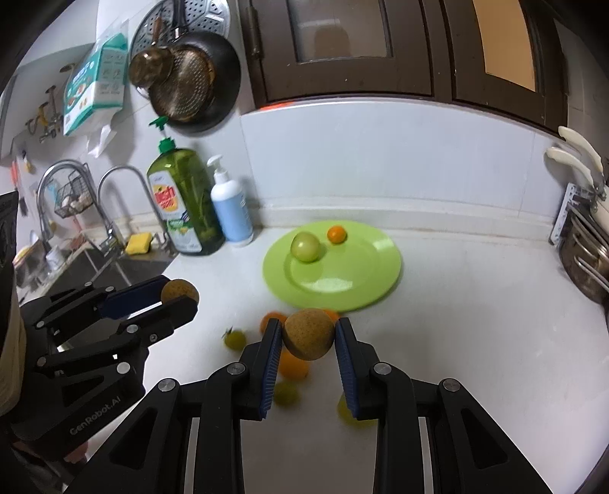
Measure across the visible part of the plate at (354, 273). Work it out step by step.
Real size: about 21.9 cm
Edges: (265, 257), (399, 272)
Apparent size = sqrt((399 - 265)^2 + (272 - 257)^2) = 135 px
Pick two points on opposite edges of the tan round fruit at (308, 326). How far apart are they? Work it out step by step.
Real size: about 2.7 cm
Edges: (308, 308), (308, 360)
Apparent size = 360 - 308 = 52 px
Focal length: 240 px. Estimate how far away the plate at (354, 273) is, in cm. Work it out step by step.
Distance from the camera = focal length * real size / apparent size = 240 * 21.9 / 135 = 38.9 cm
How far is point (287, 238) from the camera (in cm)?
43.1
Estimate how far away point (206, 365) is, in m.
0.264
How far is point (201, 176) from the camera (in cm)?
39.4
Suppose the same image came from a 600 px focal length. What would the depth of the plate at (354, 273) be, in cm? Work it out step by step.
Distance from the camera = focal length * real size / apparent size = 600 * 21.9 / 135 = 97.3 cm
